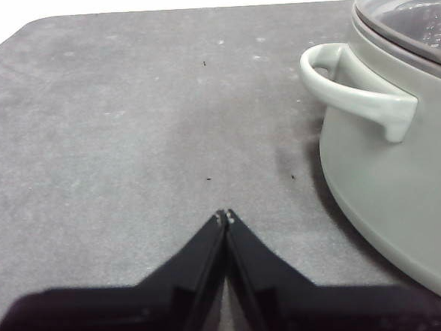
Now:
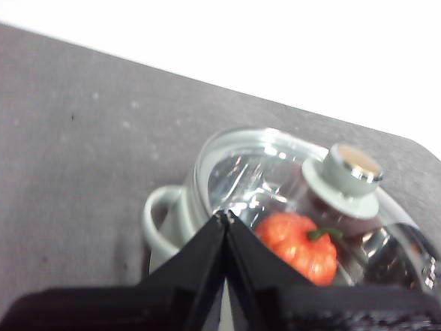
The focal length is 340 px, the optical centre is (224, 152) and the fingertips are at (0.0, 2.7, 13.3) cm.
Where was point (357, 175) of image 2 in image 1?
out of view
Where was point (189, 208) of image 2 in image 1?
[365, 59]
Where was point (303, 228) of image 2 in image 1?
out of view
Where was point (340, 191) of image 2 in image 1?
out of view
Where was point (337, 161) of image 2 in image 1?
out of view
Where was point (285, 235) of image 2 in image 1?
out of view
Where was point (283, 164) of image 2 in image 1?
out of view
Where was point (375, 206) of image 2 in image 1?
out of view
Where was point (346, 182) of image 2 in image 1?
out of view
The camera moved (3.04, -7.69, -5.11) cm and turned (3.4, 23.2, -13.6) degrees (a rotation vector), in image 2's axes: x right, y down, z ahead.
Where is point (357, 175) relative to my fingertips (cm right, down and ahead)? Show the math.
Same point in image 1: out of view, so can't triangulate
Depth ≈ 26.1 cm
Right of the camera = (x − centre x) × depth ÷ focal length = (357 − 224) × 26.1 ÷ 340 = 10.2 cm
Down from the camera = (y − centre y) × depth ÷ focal length = (175 − 152) × 26.1 ÷ 340 = 1.8 cm
From the fingertips = (right, down, depth) − fingertips = (10.2, 1.8, 26.1) − (0.0, 2.7, 13.3) = (10.2, -0.9, 12.8) cm
Between the fingers? no
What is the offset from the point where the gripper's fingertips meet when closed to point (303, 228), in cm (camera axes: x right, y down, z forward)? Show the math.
Same point in image 1: out of view, so can't triangulate
Depth ≈ 32.4 cm
Right of the camera = (x − centre x) × depth ÷ focal length = (303 − 224) × 32.4 ÷ 340 = 7.5 cm
Down from the camera = (y − centre y) × depth ÷ focal length = (228 − 152) × 32.4 ÷ 340 = 7.2 cm
From the fingertips = (right, down, depth) − fingertips = (7.5, 7.2, 32.4) − (0.0, 2.7, 13.3) = (7.5, 4.5, 19.1) cm
Between the fingers? no
